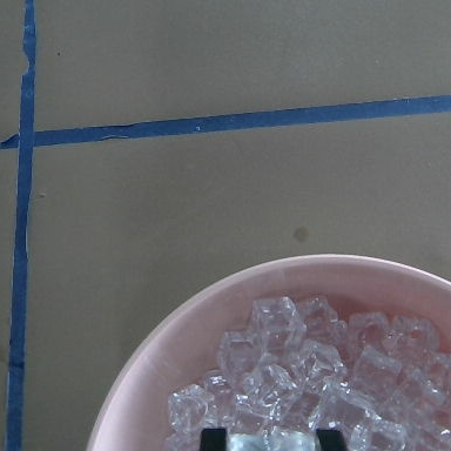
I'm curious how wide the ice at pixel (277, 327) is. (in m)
around 0.025 meters
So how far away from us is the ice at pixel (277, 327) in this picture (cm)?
around 26.7 centimeters
